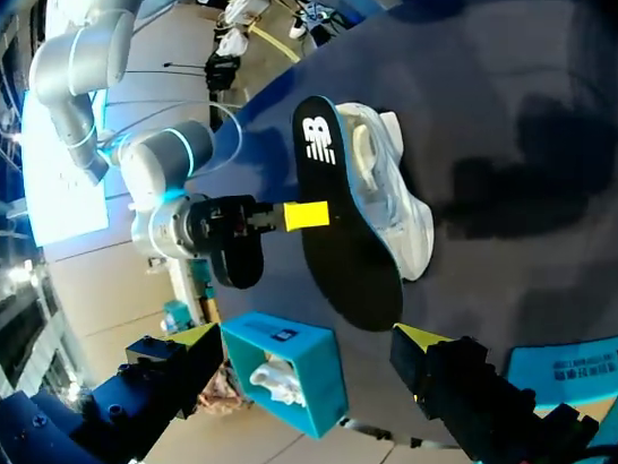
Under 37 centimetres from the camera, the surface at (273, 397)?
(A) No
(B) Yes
(A) No
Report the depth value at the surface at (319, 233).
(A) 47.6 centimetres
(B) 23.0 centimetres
(B) 23.0 centimetres
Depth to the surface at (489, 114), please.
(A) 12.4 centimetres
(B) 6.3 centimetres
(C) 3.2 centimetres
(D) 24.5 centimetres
(D) 24.5 centimetres
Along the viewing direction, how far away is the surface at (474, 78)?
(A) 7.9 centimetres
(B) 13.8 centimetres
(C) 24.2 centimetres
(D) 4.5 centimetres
(C) 24.2 centimetres
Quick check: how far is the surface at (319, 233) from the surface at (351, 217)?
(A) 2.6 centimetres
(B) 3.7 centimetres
(B) 3.7 centimetres
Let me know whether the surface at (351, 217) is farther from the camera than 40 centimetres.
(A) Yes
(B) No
(B) No
